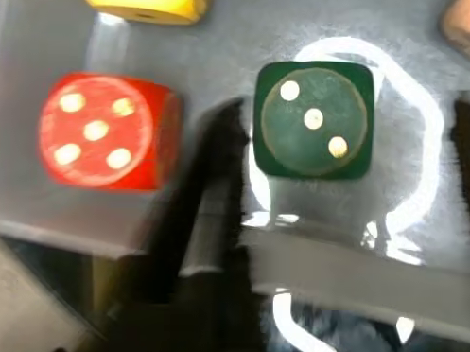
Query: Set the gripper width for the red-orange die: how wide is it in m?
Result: 0.064
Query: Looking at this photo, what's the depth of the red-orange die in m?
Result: 0.278
